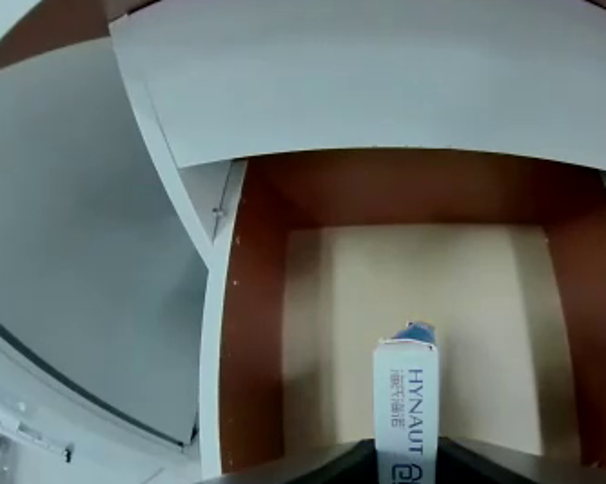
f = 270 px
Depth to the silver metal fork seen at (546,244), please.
silver metal fork not visible
What distance is pixel (505,443) from the camera at?
around 5.6 inches
Which is nearest the camera out of pixel (166,229) and pixel (479,343)?
pixel (479,343)
Find the depth of the open wooden drawer seen at (439,289).
around 8.9 inches
